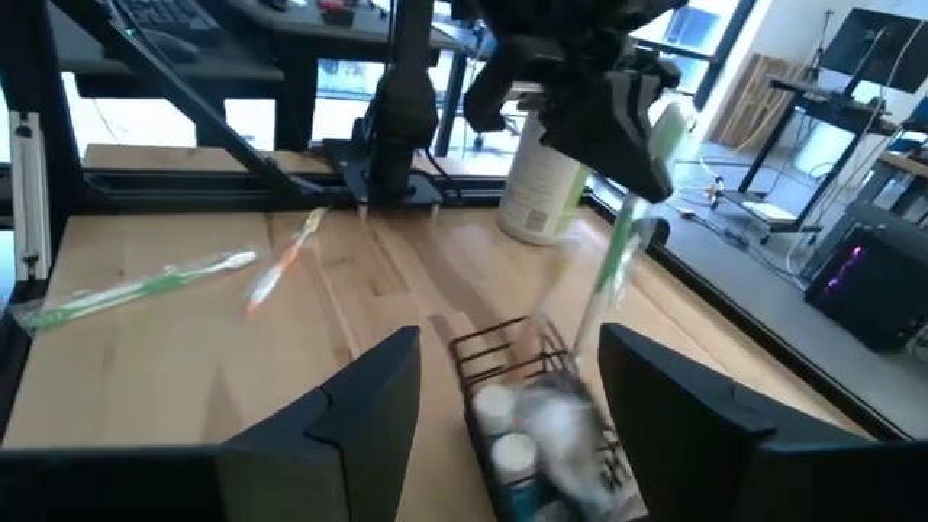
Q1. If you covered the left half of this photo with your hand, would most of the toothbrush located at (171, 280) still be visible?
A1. No

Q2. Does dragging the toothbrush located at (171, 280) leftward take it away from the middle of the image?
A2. Yes

